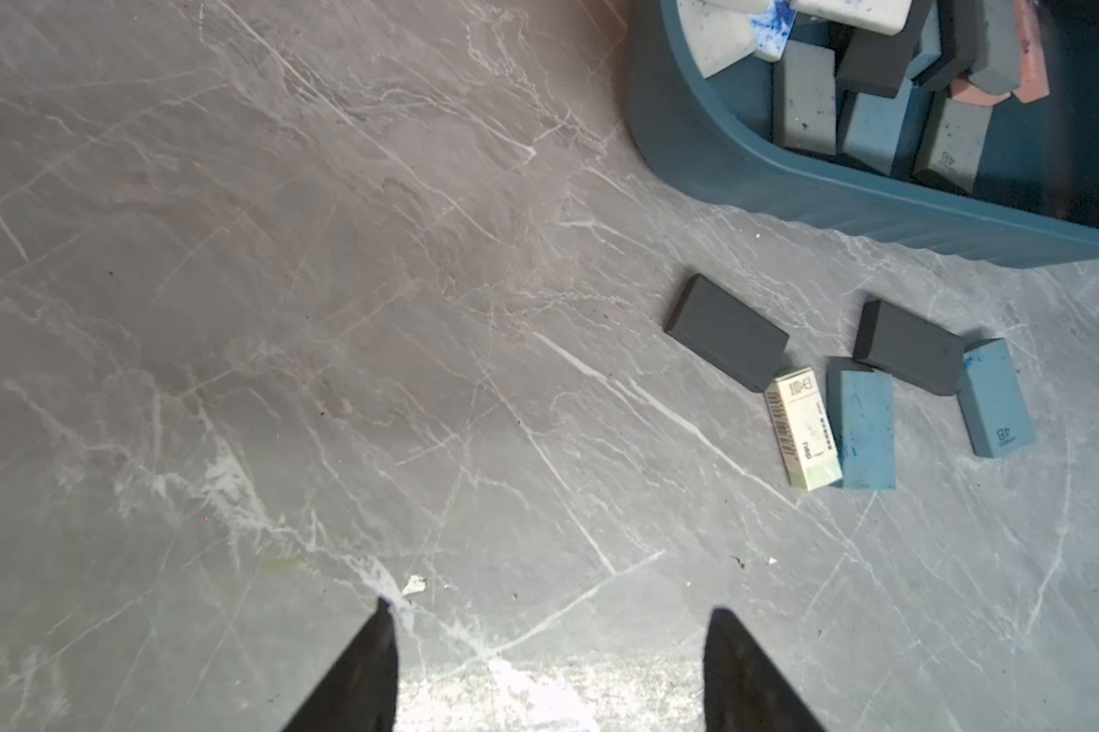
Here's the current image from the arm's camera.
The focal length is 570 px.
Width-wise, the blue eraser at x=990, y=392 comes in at 28 mm.
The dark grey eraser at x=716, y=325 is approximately 26 mm in width.
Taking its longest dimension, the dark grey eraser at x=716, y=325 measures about 48 mm.
